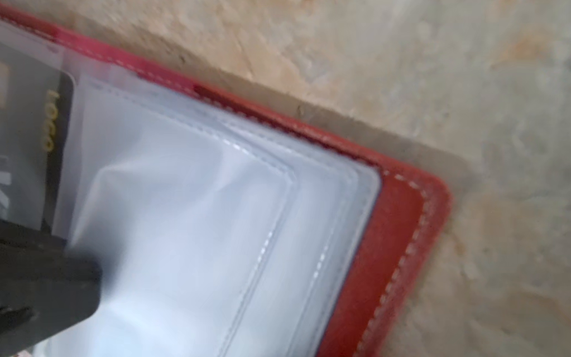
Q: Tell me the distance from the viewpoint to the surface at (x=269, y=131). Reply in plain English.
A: The camera is separated from the surface at (x=269, y=131) by 8.4 centimeters.
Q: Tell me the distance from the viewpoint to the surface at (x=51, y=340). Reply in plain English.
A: The camera is separated from the surface at (x=51, y=340) by 10.6 centimeters.
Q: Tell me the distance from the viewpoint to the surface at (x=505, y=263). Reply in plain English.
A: The camera is separated from the surface at (x=505, y=263) by 7.7 centimeters.
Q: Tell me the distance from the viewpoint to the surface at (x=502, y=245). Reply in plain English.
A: The camera is separated from the surface at (x=502, y=245) by 7.7 centimeters.
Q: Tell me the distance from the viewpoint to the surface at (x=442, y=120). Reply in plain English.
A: The camera is separated from the surface at (x=442, y=120) by 7.7 centimeters.
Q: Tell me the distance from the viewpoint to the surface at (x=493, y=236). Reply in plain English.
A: The camera is separated from the surface at (x=493, y=236) by 7.7 centimeters.
